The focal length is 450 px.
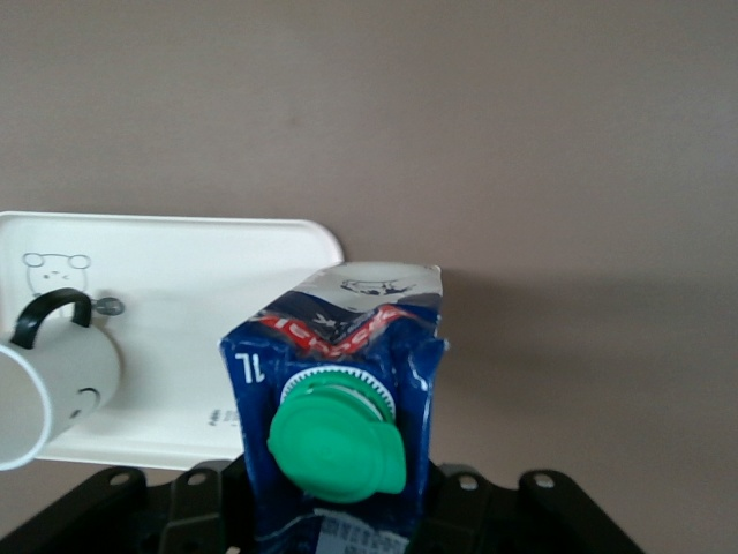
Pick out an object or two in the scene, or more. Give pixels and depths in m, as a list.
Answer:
- milk (334, 404): 0.094 m

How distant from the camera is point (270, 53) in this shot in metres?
0.339

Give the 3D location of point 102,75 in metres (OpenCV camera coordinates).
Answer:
(-0.215, -0.161, 0.351)

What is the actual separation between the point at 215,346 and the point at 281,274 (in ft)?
0.292

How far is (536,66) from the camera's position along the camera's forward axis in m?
0.326

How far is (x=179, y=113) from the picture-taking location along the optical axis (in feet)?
1.152

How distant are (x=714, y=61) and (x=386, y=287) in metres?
0.312

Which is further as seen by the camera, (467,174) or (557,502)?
(467,174)

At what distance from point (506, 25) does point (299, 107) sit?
165 millimetres

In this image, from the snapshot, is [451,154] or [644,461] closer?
[451,154]

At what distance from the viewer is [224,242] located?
362 mm

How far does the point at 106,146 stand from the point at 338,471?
36.6cm

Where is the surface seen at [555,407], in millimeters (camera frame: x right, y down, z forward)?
(151, 107, 366)

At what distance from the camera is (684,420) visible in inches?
14.16

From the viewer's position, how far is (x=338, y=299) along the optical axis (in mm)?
150

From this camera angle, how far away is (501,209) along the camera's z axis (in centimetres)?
34.4

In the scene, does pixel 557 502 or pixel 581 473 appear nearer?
pixel 557 502

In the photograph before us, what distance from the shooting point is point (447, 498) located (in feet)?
0.351
